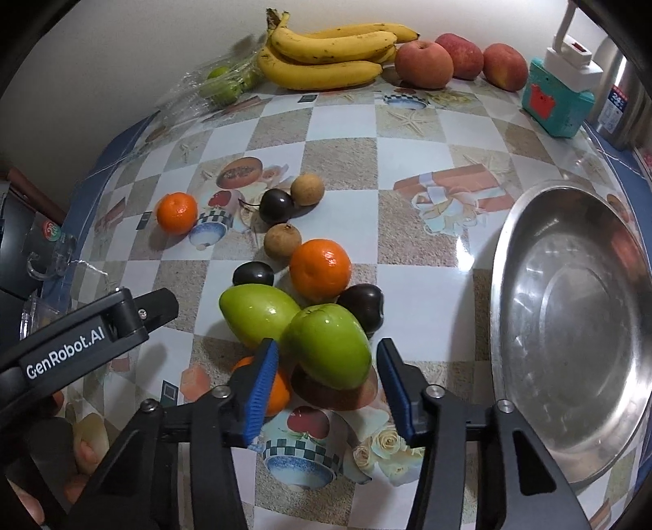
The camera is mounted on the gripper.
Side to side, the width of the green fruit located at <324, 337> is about 0.035 m.
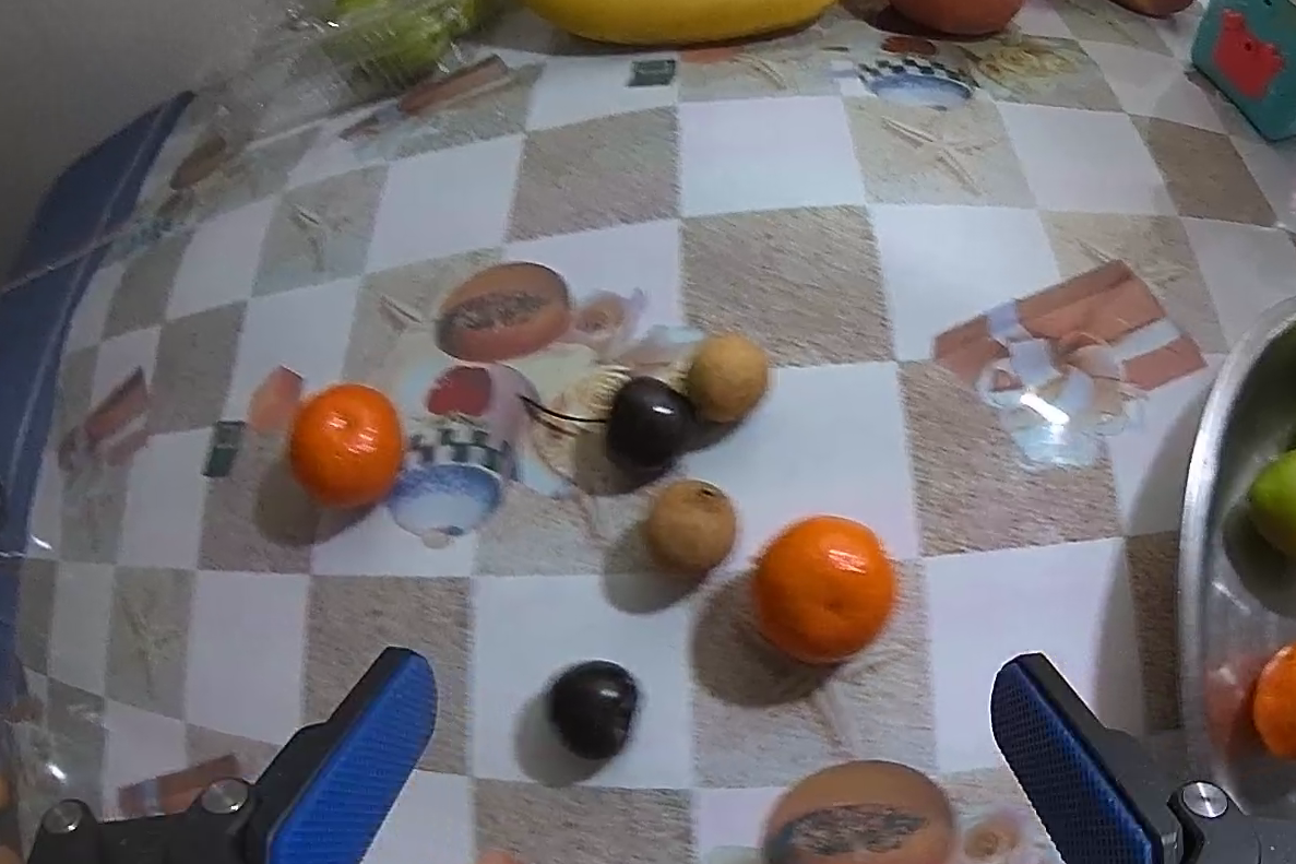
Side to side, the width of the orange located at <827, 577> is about 0.037 m.
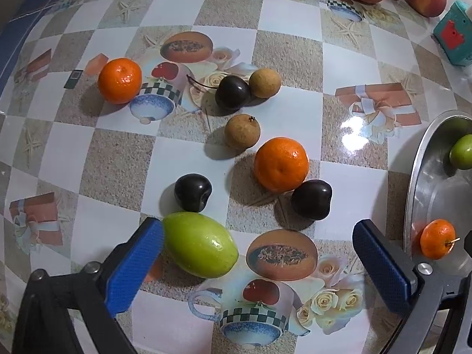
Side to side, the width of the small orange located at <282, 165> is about 0.037 m.
